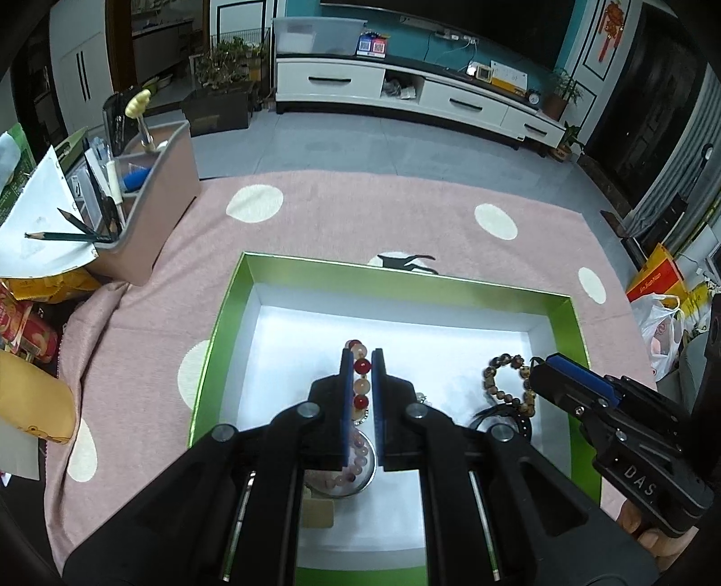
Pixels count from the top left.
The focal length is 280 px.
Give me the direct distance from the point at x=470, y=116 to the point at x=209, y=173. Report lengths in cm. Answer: 154.1
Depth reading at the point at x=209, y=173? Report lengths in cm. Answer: 102.4
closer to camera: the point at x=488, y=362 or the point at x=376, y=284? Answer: point at x=376, y=284
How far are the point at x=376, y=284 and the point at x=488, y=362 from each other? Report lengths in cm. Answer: 13.5
